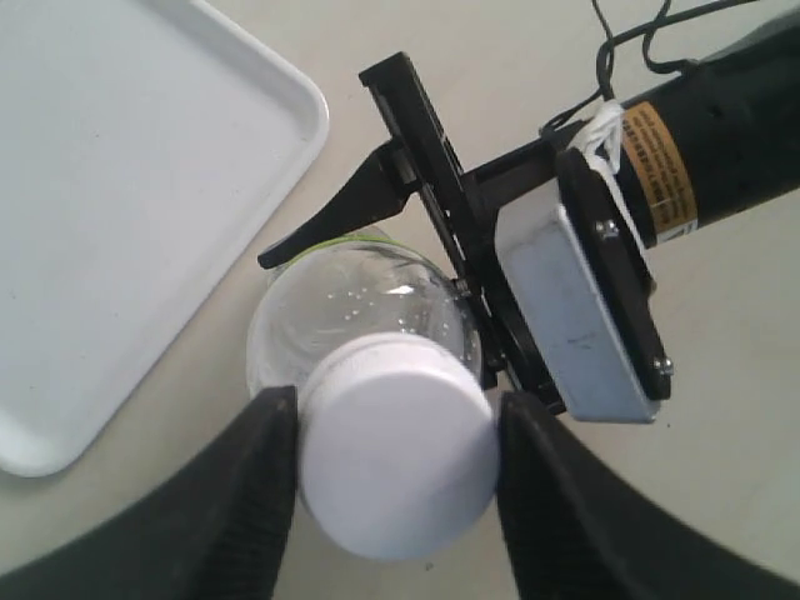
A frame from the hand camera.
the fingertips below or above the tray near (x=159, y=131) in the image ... Below.
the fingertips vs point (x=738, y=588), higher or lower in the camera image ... Higher.
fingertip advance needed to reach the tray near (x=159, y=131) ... 26 cm.
